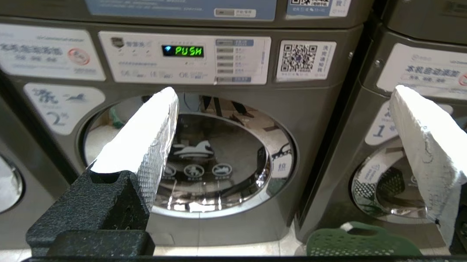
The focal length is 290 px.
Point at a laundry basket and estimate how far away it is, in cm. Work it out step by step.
Pixel: (361, 242)
Endpoints: (308, 238), (406, 238)
Size in pixels = 406 - 308 = 98 px
Actual size ≈ 33.4 cm
Depth = focal length · actual size / size in pixels = 290 · 33.4 / 98 = 98.8 cm
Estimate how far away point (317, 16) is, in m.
0.47
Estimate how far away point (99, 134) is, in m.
0.65
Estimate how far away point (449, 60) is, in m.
0.52
